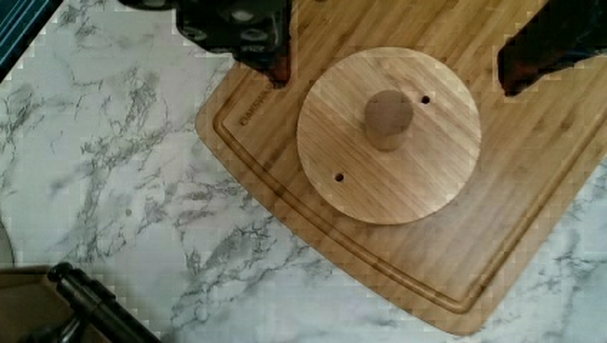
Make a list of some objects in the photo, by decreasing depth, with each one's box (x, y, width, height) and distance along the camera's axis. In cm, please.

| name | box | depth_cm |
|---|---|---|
| wooden cutting board | [196, 0, 411, 334] | 35.0 |
| round wooden lid | [296, 47, 185, 177] | 28.1 |

